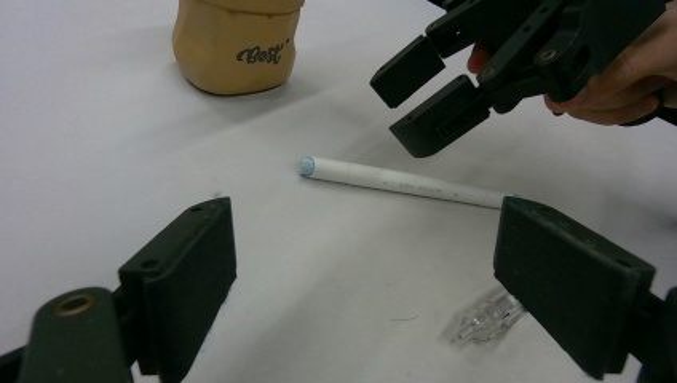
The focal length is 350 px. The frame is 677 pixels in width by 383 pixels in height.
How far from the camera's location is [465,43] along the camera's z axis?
19.2cm

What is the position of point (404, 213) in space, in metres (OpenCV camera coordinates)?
(0.040, 0.013, 0.204)

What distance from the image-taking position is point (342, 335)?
14.5cm

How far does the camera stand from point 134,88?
222 mm

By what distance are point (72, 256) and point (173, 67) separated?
0.522 feet

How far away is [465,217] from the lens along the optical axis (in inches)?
8.47

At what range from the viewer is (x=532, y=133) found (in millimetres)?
319

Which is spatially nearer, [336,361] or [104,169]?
[336,361]

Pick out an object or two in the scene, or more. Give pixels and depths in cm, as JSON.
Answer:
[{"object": "pen", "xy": [399, 182], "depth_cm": 20.9}]

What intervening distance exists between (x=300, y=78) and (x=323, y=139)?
7.6 cm

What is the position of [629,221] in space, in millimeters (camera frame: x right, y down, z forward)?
(223, 23, 261)

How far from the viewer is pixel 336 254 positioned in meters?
0.172

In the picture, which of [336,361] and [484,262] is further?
[484,262]

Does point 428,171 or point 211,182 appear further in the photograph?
point 428,171

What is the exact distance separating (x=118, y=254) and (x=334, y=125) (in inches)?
6.13

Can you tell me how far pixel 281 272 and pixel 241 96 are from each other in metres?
0.141

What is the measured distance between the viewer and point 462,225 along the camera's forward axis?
21.0 centimetres

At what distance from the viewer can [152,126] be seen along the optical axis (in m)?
0.201
